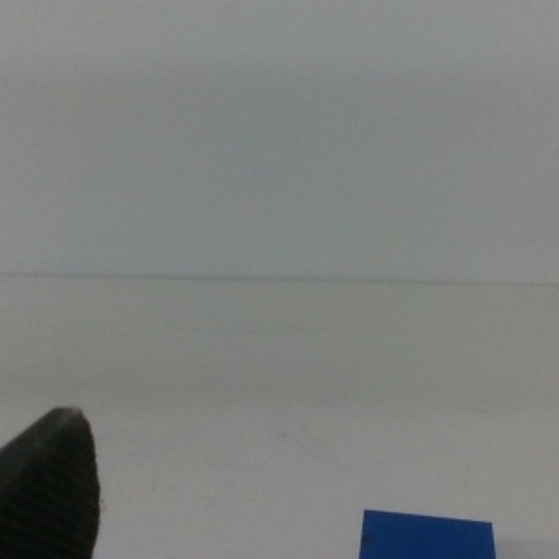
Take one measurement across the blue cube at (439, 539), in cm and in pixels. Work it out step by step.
Actual size: about 5.2 cm
Edges: (361, 539), (493, 539)
Size in pixels = 493 - 361 = 132 px
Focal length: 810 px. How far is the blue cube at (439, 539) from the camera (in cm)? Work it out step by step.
Depth = focal length * actual size / size in pixels = 810 * 5.2 / 132 = 31.9 cm
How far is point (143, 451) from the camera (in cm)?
44.7
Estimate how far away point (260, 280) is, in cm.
67.2
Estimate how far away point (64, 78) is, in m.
0.619
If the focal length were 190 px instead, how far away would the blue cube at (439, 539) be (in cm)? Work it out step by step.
Depth = focal length * actual size / size in pixels = 190 * 5.2 / 132 = 7.5 cm
